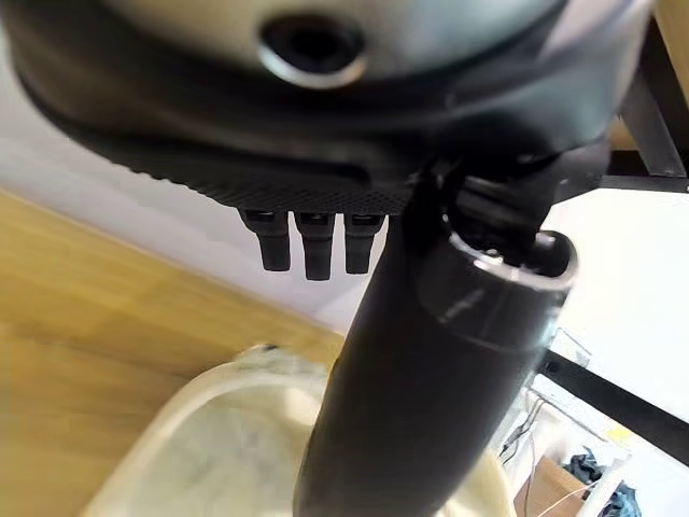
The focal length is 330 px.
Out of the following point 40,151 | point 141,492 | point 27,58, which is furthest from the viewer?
point 40,151

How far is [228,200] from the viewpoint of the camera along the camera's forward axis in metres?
0.064

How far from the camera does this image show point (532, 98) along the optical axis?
0.045m

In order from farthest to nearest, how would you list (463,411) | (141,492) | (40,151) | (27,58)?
(40,151)
(141,492)
(463,411)
(27,58)

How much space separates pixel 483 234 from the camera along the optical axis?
6.1 centimetres

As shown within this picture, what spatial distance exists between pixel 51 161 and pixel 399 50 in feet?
0.914

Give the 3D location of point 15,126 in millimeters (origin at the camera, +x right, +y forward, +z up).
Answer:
(-220, 203, 92)

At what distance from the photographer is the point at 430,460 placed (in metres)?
0.078

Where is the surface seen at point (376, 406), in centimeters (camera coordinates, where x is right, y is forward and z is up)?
(0.4, 7.3, -3.0)

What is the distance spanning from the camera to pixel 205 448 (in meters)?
0.177

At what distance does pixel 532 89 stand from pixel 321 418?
9.1 cm

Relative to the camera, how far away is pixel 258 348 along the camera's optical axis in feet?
0.954

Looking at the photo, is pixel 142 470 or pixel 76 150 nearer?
pixel 142 470

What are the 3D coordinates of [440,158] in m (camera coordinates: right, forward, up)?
(0.013, 0.053, 0.018)

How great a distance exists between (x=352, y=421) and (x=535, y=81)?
7.6 cm

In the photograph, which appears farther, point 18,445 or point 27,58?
point 18,445

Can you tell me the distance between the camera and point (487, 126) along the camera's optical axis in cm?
4.8

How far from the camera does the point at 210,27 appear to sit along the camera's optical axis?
0.037m

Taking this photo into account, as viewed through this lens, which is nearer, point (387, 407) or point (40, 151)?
point (387, 407)

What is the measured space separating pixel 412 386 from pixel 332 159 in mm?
47

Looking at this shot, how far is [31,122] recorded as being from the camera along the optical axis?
0.206m

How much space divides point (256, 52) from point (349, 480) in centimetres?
9.6

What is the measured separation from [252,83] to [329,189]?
0.065ft
